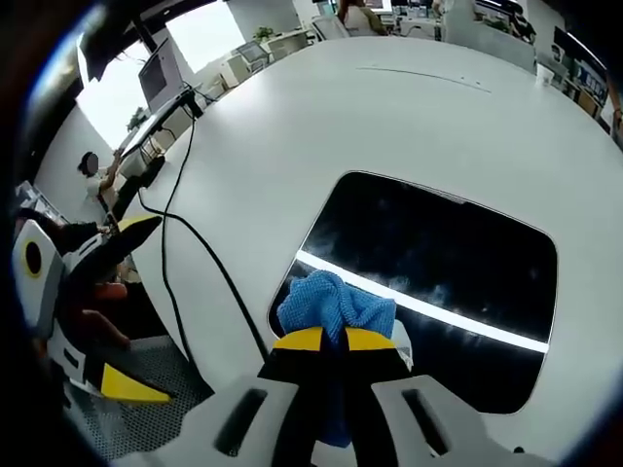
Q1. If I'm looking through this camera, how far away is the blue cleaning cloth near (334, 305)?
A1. Maybe 0.112 metres.

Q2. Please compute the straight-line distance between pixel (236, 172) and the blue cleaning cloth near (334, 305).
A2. It comes to 0.220 metres.

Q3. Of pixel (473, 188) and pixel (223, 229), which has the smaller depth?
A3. Pixel (473, 188) is in front.

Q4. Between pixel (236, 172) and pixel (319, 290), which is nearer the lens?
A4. The nearer one is pixel (319, 290).

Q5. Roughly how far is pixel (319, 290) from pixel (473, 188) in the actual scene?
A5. It's about 0.165 metres.

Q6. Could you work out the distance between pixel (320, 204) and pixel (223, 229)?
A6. Looks like 0.110 metres.

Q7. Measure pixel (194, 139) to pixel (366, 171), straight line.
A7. Somewhere around 0.445 metres.

